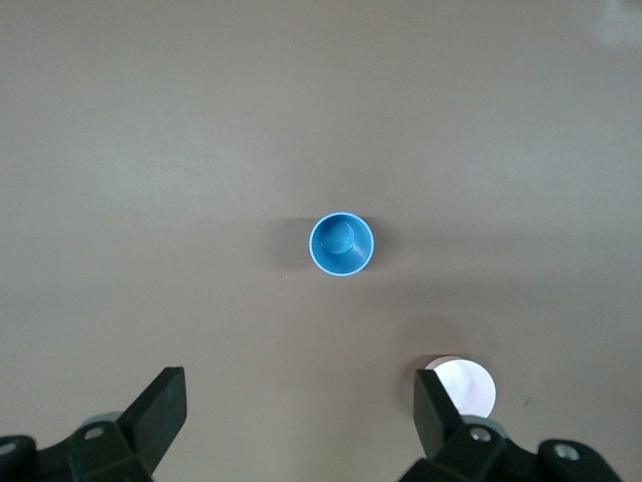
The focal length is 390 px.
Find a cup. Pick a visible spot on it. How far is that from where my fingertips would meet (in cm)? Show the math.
Where the fingertips would meet: pixel (299, 392), depth ≈ 16.4 cm
Cup: pixel (342, 240), depth ≈ 60.1 cm
Ahead = object depth - fingertip depth = 60.1 - 16.4 = 43.7 cm
Right of the fingertips ≈ 3.9 cm
Down from the fingertips ≈ -7.0 cm
Distance = √(ahead² + right² + down²) = √(43.7² + 3.9² + (-7.0)²) = 44.4 cm
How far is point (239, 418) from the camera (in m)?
0.634
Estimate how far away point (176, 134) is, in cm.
58.3
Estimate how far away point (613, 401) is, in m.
0.649
